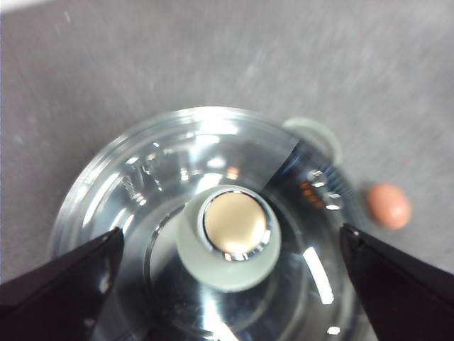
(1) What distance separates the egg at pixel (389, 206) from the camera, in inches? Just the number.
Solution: 15.6
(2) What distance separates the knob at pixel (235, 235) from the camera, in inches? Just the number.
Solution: 7.6
